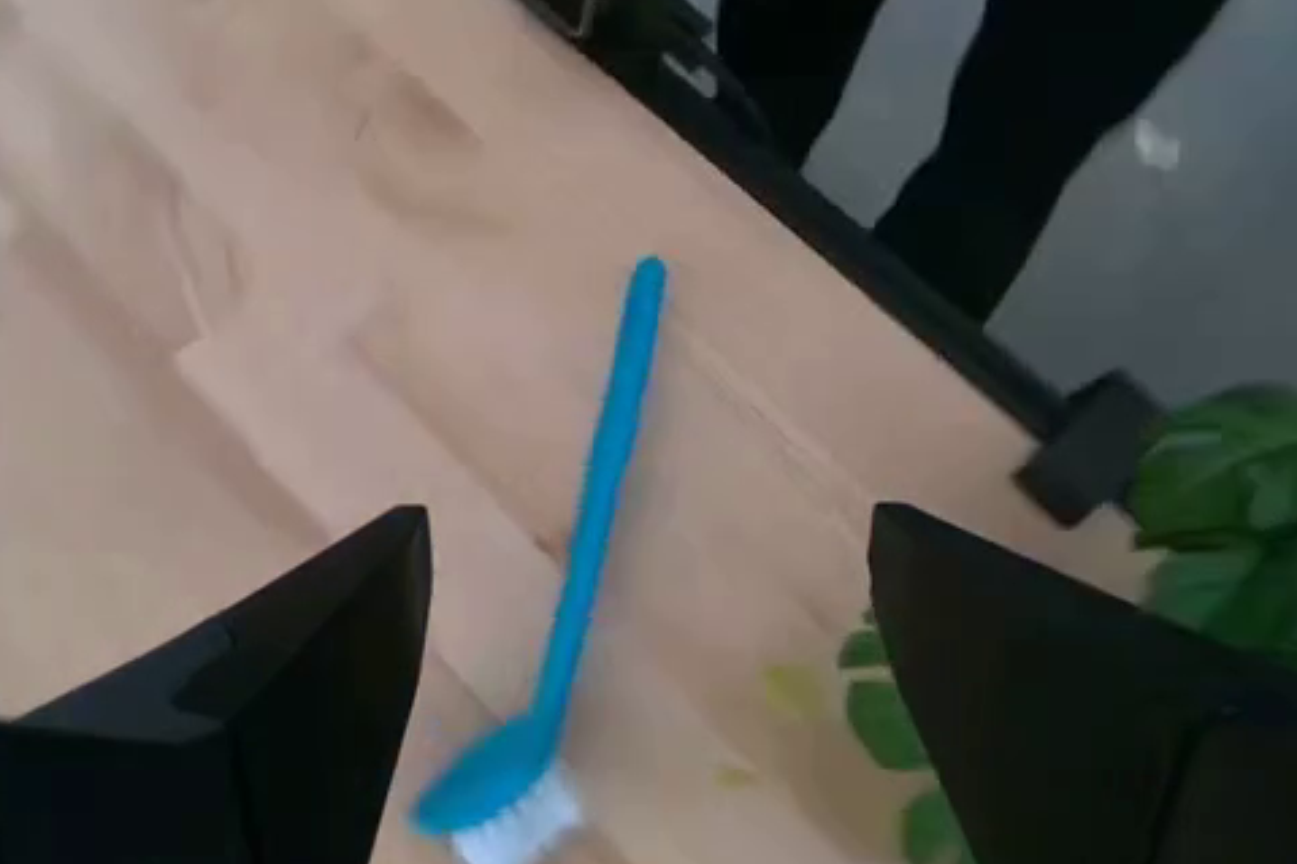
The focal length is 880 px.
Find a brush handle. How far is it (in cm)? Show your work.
Position in the image: (634, 350)
Edges: (545, 727), (657, 258)
Span in pixels = sqrt((657 - 545)**2 + (727 - 258)**2) = 482 px
Real span ~ 16.0 cm
Depth = focal length * real span / span in pixels = 880 * 16.0 / 482 = 29.2 cm
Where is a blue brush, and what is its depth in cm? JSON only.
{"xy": [502, 805], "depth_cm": 23.3}
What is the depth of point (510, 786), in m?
0.234
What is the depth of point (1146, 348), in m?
0.327
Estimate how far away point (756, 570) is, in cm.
29.1
